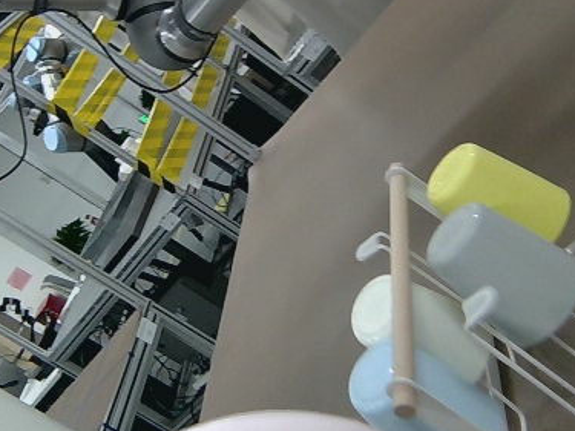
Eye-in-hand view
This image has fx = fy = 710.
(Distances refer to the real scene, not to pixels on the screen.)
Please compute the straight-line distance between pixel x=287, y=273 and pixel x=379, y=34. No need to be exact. From pixel x=287, y=273 to pixel x=379, y=34 it is 576 millimetres.
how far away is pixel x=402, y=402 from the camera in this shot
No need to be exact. Looking through the camera, pixel x=402, y=402 is about 346 millimetres away.
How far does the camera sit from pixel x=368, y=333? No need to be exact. Pixel x=368, y=333 appears at a camera distance of 429 millimetres.
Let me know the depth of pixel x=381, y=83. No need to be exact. Pixel x=381, y=83 appears at a camera distance of 1183 millimetres.
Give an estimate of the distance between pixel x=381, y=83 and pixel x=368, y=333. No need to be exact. The direct distance between pixel x=381, y=83 and pixel x=368, y=333 works out to 814 millimetres.
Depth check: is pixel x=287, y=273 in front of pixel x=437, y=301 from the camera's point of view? nope
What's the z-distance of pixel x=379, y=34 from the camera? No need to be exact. The picture puts pixel x=379, y=34 at a depth of 1375 millimetres.
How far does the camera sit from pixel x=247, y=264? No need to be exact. Pixel x=247, y=264 is at a depth of 1243 millimetres.
